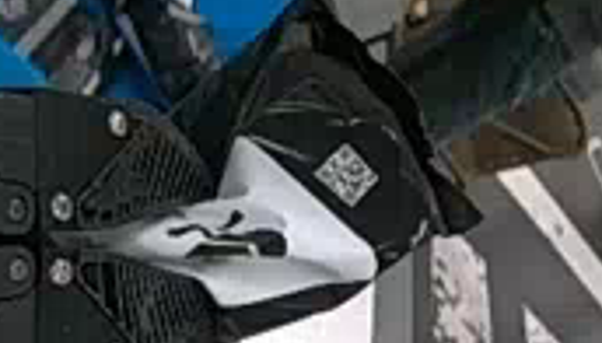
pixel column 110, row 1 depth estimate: 0.57 m
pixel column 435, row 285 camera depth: 2.66 m
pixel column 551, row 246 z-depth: 4.11 m
